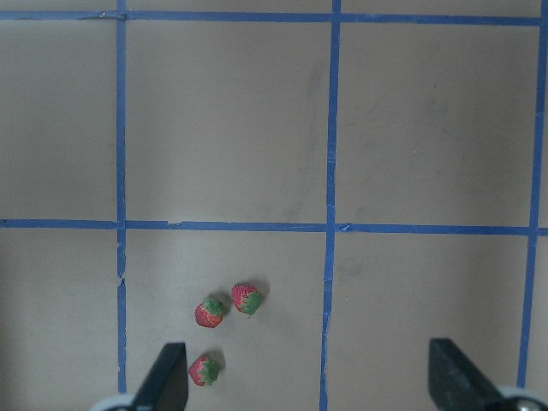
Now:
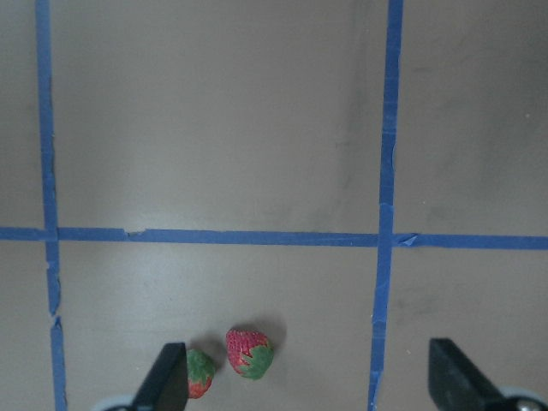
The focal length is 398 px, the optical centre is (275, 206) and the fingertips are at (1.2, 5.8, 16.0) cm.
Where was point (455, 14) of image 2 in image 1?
[369, 92]
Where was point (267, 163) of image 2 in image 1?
[257, 180]
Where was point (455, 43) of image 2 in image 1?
[369, 109]
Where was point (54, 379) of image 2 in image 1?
[118, 321]
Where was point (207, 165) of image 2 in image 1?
[221, 181]
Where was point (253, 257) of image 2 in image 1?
[249, 238]
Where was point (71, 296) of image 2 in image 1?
[132, 265]
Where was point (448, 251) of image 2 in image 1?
[369, 234]
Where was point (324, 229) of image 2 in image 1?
[292, 220]
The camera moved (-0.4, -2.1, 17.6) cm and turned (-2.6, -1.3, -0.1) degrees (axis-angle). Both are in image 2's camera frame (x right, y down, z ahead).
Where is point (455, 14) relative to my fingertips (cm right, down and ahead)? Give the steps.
In image 1: (369, 92)
Lens distortion: small
With the camera's turn undone = (369, 92) rotated by (2.6, 1.3, 0.1) degrees = (380, 72)
Parallax in x = 380 - 455 = -75 px
Pixels from centre = 380 - 275 = 105 px
Depth = (focal length * move right - pixels from centre * move ahead) / parallax = (398 * (-0.4) - 105 * 17.6) / (-75) = (-159.2 - 1848) / (-75) = -2007.2 / (-75) = 26.8 cm
Right of the camera ~ 12.2 cm
Down from the camera ~ -13.1 cm
From the fingertips = (right, down, depth) - fingertips = (12.2, -13.1, 26.8) - (1.2, 5.8, 16.0) = (11.0, -18.9, 10.8) cm
Is that point where the fingertips would close? no
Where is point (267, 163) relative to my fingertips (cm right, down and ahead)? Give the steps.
In image 1: (257, 180)
Lens distortion: small
With the camera's turn undone = (257, 180) rotated by (2.6, 1.3, 0.1) degrees = (266, 162)
Parallax in x = 266 - 267 = -1 px, too small to triangulate
Depth ~ 28.1 cm
Right of the camera = (x - centre x) * depth / focal length = (267 - 275) * 28.1 / 398 = -0.6 cm
Down from the camera = (y - centre y) * depth / focal length = (163 - 206) * 28.1 / 398 = -3.0 cm
From the fingertips = (right, down, depth) - fingertips = (-0.6, -3.0, 28.1) - (1.2, 5.8, 16.0) = (-1.8, -8.8, 12.1) cm
Is that point where the fingertips would close? no
